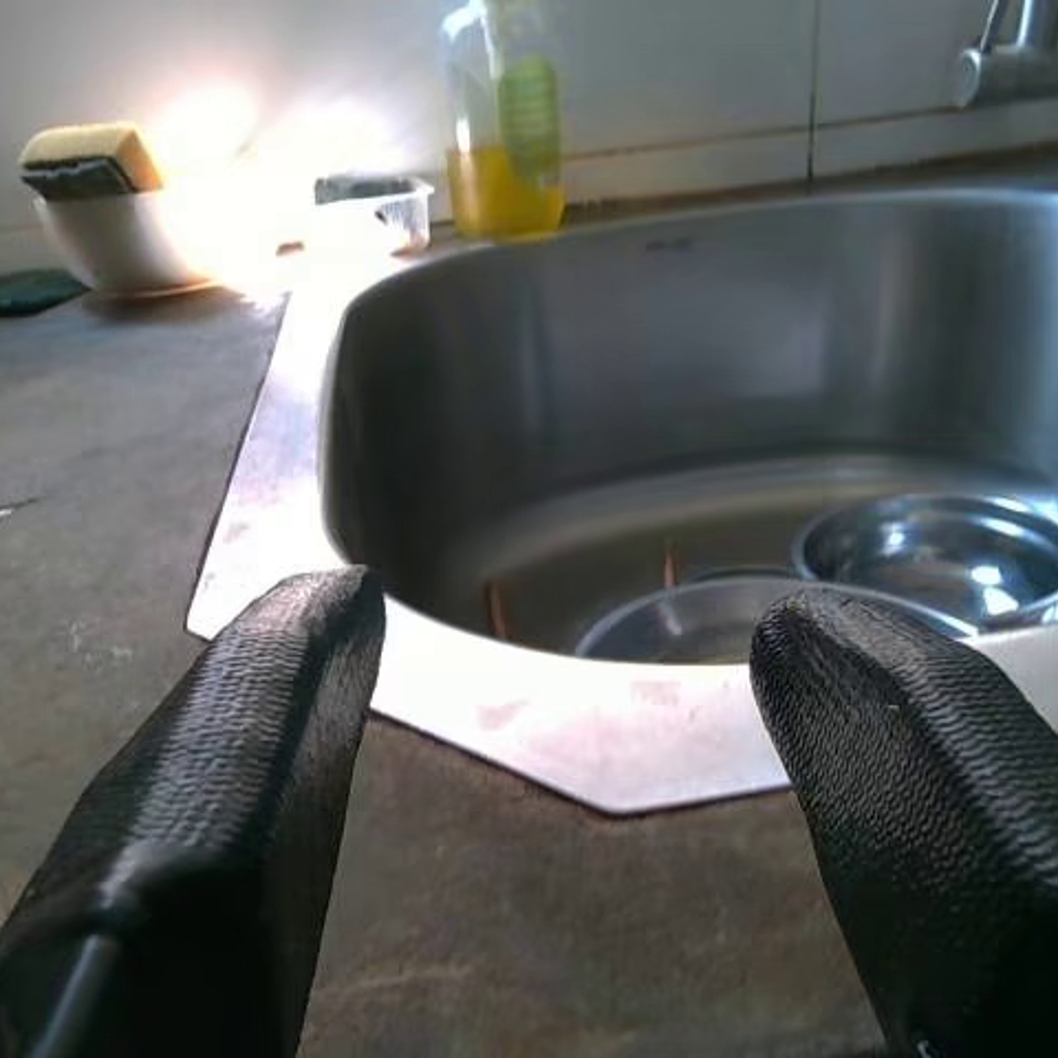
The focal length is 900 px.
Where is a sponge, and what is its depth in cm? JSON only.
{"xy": [76, 159], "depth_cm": 45.1}
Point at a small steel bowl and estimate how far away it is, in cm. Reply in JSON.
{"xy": [986, 560], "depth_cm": 49.9}
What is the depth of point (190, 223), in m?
0.48
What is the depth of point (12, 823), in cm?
14.0
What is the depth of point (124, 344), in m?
0.42
